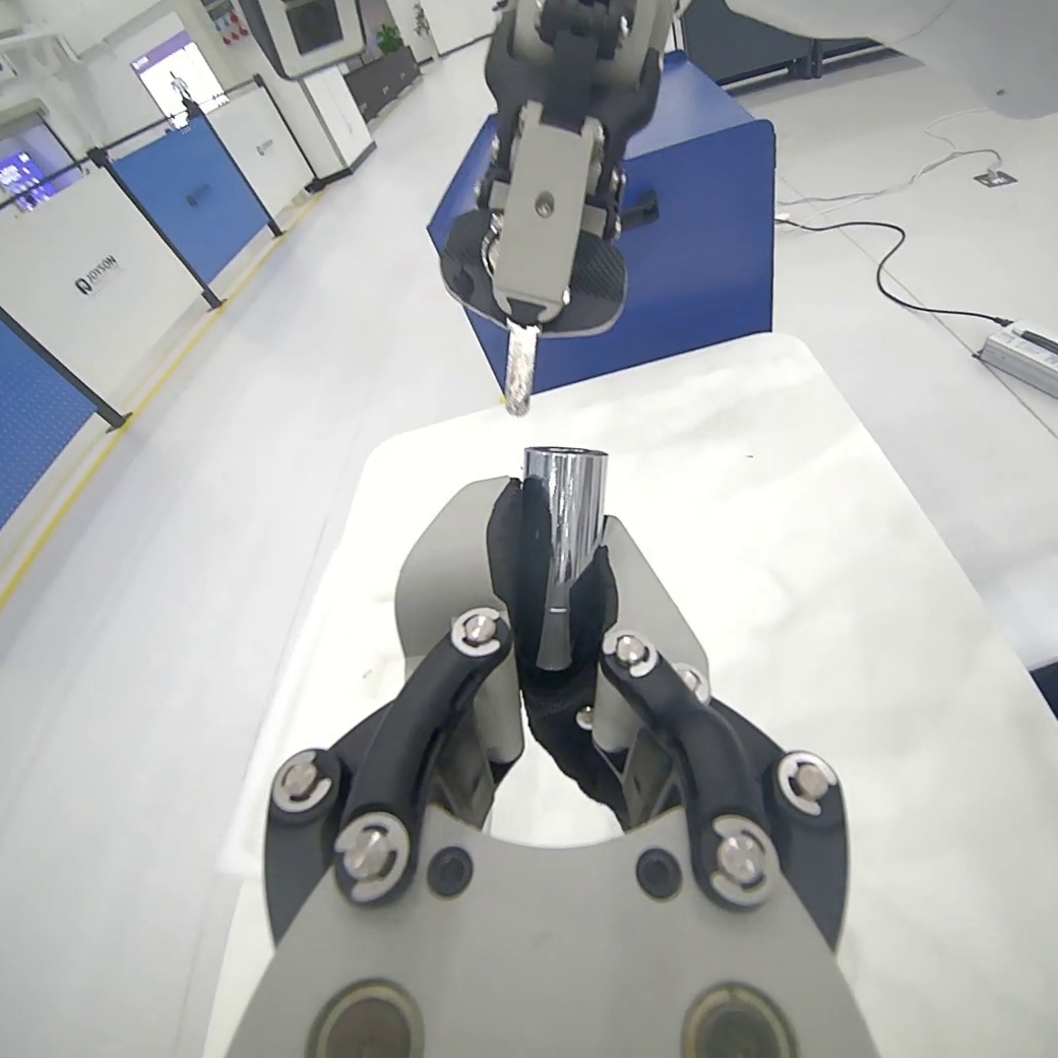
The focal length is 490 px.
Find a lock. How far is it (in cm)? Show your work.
Pixel: (564, 513)
Edges: (566, 447), (566, 667)
Size in the image = 667 - 447 = 220 px
Actual size ~ 5.0 cm
Depth = focal length * actual size / size in the image = 490 * 5.0 / 220 = 11.1 cm
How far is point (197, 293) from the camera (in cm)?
357.4
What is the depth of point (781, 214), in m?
2.067
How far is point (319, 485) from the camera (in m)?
1.785
